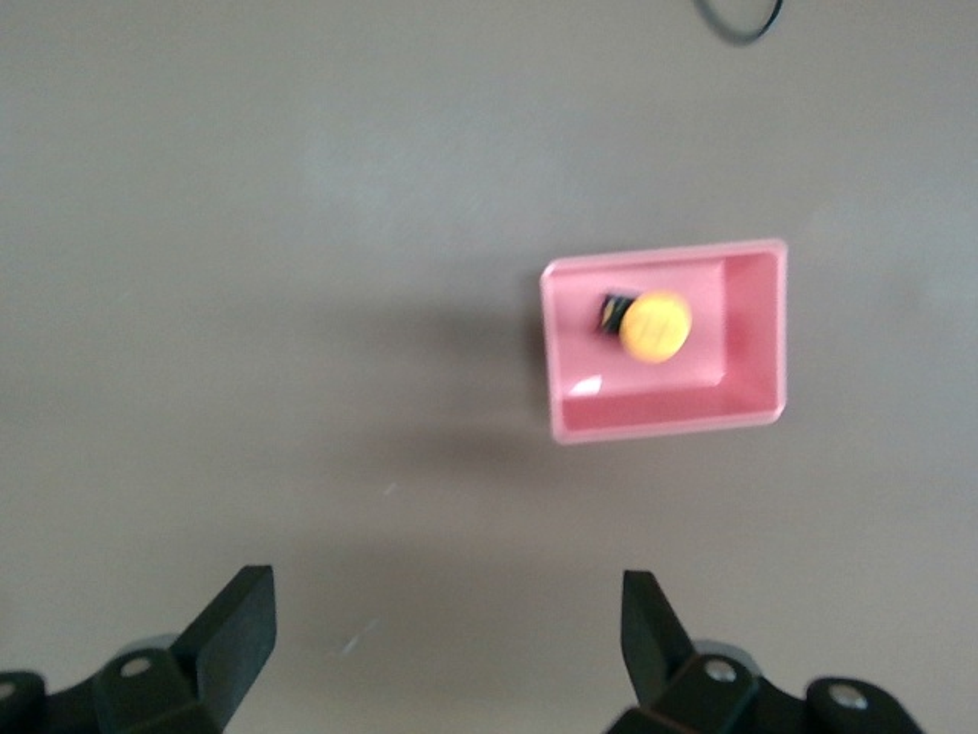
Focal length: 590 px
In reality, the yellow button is 0.040 metres wide.
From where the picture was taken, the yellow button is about 0.342 metres away.
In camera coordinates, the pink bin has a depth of 0.430 metres.
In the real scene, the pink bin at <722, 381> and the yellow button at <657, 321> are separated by 0.119 metres, point to point.
